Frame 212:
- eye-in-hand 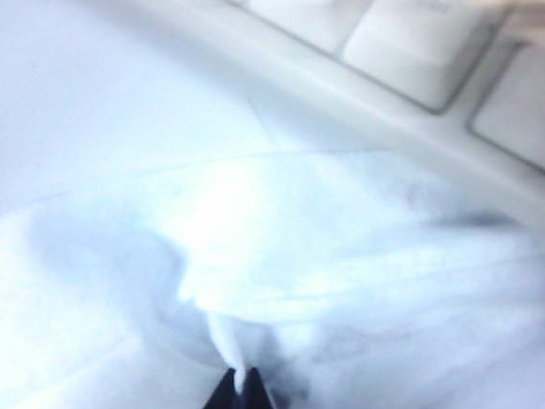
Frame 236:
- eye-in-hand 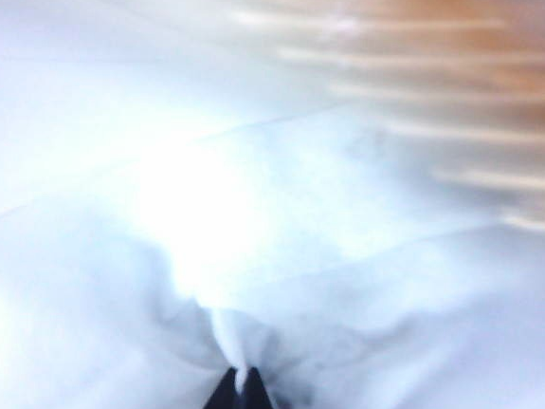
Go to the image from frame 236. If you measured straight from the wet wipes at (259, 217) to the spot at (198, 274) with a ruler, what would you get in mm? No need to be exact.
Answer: 21 mm
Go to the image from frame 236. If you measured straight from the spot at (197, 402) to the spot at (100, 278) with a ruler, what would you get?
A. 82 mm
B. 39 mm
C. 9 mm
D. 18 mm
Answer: B. 39 mm
